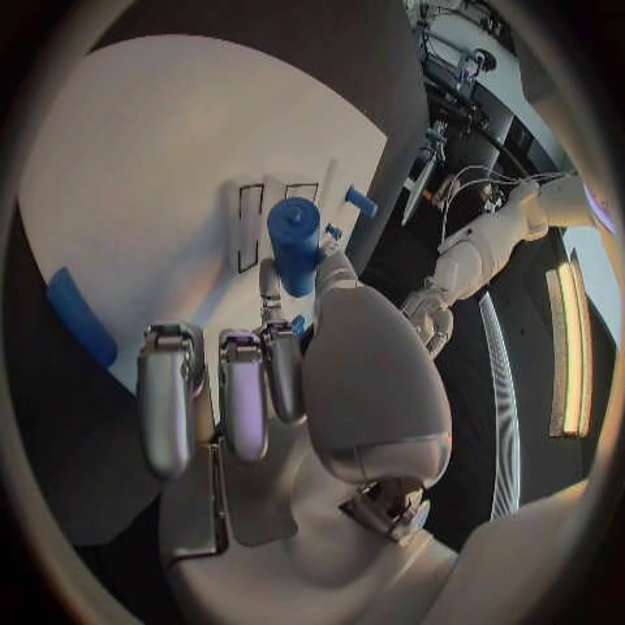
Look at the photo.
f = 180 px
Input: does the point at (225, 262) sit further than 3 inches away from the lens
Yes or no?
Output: yes
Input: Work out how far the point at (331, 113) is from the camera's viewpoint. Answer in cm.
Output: about 12.1 centimeters
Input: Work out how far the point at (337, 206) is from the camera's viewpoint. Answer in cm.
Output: about 21.9 centimeters
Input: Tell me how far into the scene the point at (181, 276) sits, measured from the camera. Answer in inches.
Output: about 4.0 inches
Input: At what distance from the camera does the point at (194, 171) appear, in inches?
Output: about 2.9 inches
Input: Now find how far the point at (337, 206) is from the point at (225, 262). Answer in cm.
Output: about 16.0 centimeters
